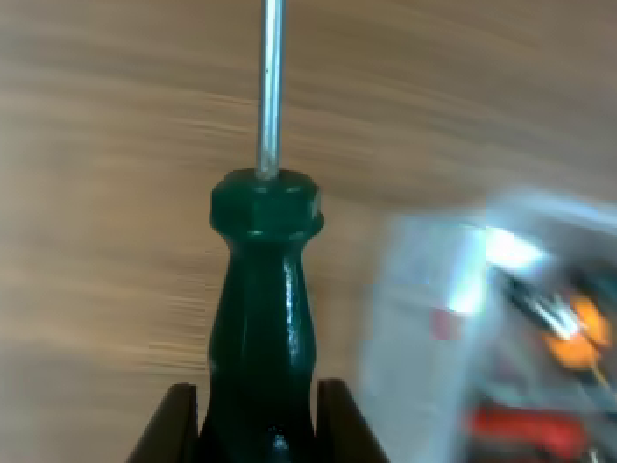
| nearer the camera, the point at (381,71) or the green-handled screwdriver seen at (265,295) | The green-handled screwdriver seen at (265,295) |
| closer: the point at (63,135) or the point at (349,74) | The point at (63,135) |
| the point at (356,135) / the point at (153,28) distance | 118mm |
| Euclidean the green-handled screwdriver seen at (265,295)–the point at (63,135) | 211mm |
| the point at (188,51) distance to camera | 272mm |
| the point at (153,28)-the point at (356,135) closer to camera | The point at (153,28) |
